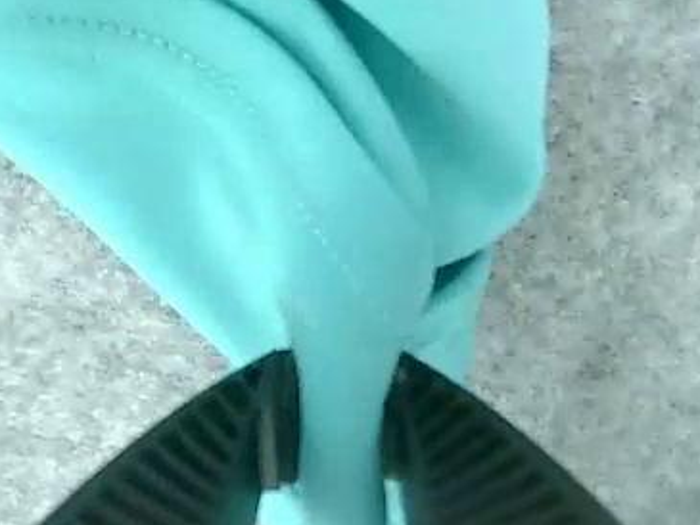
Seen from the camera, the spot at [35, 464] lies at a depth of 8.4 inches.
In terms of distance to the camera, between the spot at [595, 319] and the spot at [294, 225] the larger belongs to the spot at [595, 319].
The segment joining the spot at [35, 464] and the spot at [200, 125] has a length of 4.5 inches.
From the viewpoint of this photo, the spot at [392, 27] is 5.3 inches away.
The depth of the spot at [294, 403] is 5.2 inches.
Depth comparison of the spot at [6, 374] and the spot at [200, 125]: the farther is the spot at [6, 374].
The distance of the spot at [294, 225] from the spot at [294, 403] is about 1.1 inches.
